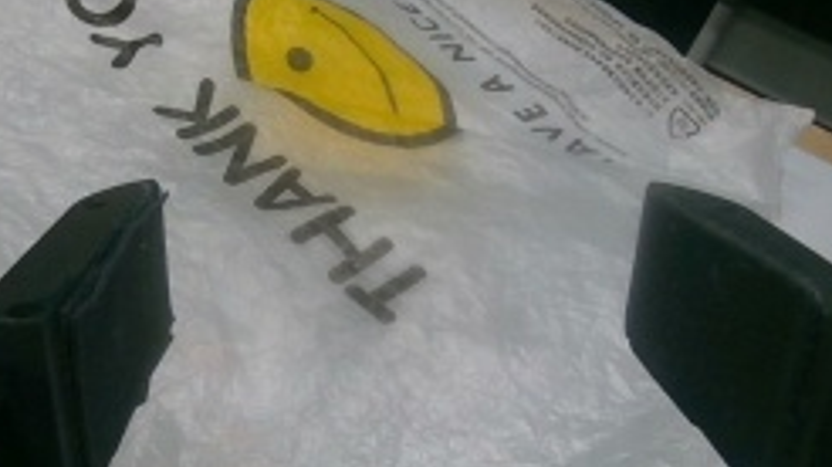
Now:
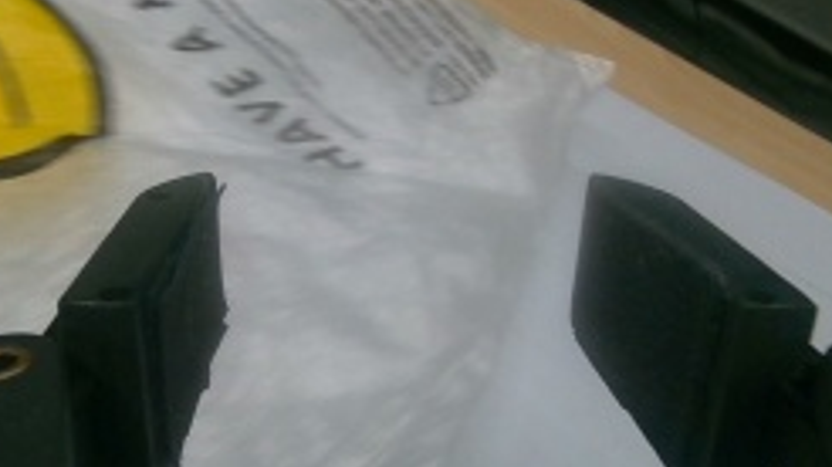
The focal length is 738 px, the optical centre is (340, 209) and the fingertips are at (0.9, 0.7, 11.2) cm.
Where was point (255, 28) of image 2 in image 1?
[535, 78]
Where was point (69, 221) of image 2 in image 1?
[450, 178]
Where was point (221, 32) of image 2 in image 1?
[512, 78]
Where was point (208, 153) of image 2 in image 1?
[522, 155]
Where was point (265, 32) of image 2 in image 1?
[543, 80]
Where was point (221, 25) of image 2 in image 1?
[511, 74]
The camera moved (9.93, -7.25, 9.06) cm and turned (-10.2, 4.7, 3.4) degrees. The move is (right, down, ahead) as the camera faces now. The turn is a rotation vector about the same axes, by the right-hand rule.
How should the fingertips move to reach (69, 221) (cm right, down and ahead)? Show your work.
In image 1: (450, 178)
Lens distortion: small
With the camera's turn undone = (450, 178) rotated by (10.2, -4.7, -3.4) degrees = (385, 40)
Shift in x = 385 − 69 = 316 px
Pixels from centre = 385 − 340 = 45 px
Depth = (focal length × move right − pixels from centre × move ahead) ÷ shift = (738 × 9.93 − 45 × 9.06) ÷ 316 = (7328.34 − 407.7) ÷ 316 = 6920.64 ÷ 316 = 21.9 cm
Right of the camera = (x − centre x) × depth ÷ focal length = (69 − 340) × 21.9 ÷ 738 = -8.0 cm
Down from the camera = (y − centre y) × depth ÷ focal length = (221 − 209) × 21.9 ÷ 738 = 0.4 cm
From the fingertips = (right, down, depth) − fingertips = (-8.0, 0.4, 21.9) − (0.9, 0.7, 11.2) = (-8.9, -0.3, 10.7) cm
Between the fingers? no
